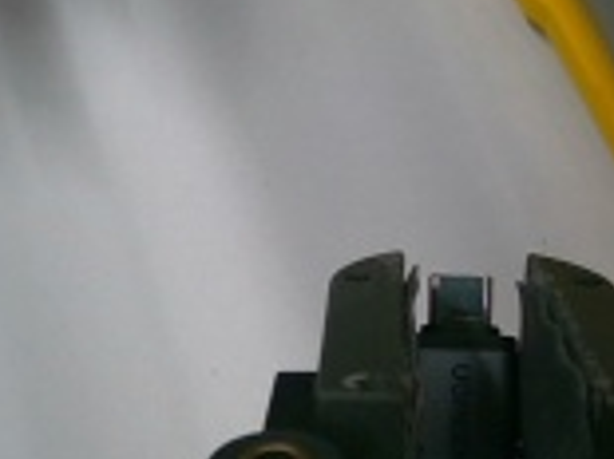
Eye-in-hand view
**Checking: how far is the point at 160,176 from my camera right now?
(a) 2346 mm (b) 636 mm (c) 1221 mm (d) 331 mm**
d

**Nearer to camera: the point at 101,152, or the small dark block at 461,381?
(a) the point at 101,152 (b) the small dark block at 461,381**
b

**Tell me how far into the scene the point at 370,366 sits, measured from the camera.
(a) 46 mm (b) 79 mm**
b

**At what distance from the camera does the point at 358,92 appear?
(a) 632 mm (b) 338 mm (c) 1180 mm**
b

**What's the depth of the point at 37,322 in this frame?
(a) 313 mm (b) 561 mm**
a

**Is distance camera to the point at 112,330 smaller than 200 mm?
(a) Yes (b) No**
b

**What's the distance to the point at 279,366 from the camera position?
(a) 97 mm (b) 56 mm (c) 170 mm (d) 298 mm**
d

